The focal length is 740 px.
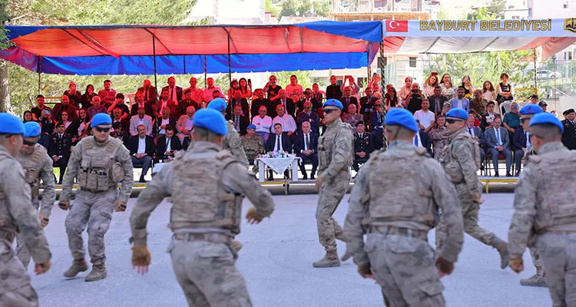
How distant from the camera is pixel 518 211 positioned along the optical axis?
515 cm

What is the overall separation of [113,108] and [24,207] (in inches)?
567

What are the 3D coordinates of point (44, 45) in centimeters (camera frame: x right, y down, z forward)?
(-611, -270, 1847)

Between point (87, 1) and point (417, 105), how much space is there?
13.2 m

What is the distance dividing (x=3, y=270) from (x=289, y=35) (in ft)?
43.9

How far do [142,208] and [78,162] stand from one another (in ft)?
12.4

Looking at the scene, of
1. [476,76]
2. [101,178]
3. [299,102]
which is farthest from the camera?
[476,76]

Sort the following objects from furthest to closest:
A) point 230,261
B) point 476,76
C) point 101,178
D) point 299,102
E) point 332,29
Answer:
point 476,76 → point 299,102 → point 332,29 → point 101,178 → point 230,261

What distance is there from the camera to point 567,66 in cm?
3119

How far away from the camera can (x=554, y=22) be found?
53.3ft

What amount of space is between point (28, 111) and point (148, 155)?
138 inches

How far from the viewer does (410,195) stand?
492 cm

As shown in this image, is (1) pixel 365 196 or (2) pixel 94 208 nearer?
(1) pixel 365 196

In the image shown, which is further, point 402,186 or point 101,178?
point 101,178

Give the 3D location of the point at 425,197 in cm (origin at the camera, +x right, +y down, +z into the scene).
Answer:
(93, 30, 497)

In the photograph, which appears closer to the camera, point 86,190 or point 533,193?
point 533,193

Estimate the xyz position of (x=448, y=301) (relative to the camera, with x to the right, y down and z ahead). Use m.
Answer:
(1.60, 1.47, 7.31)

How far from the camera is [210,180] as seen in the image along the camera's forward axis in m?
4.93

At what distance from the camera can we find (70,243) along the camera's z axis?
8625mm

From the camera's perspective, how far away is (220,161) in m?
5.00

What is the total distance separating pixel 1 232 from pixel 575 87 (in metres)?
29.6

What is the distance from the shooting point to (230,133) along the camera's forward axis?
9.77 m

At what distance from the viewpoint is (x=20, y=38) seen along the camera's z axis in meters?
17.5
